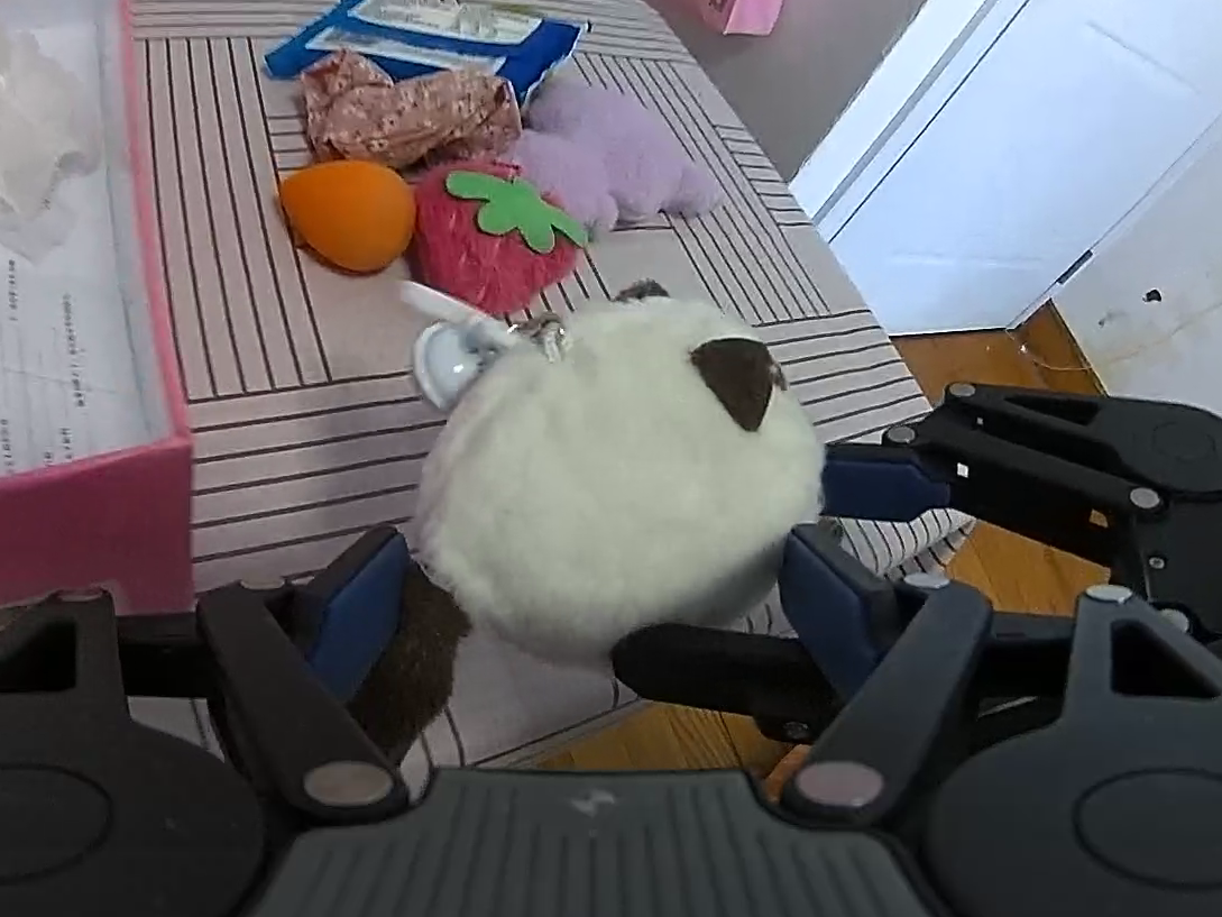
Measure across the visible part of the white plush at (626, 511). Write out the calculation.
Actual size ≈ 6.1 cm
Endpoints: (529, 345), (692, 624)
Apparent size = √((692 - 529)² + (624 - 345)²) = 323 px
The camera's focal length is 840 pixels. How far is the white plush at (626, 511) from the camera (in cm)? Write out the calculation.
Distance from the camera = focal length × actual size / apparent size = 840 × 6.1 / 323 = 15.9 cm
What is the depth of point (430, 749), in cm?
21.7
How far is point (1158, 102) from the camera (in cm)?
110.4
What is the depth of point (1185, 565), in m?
0.138
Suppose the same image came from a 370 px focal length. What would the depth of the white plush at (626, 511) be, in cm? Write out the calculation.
Distance from the camera = focal length × actual size / apparent size = 370 × 6.1 / 323 = 7.0 cm
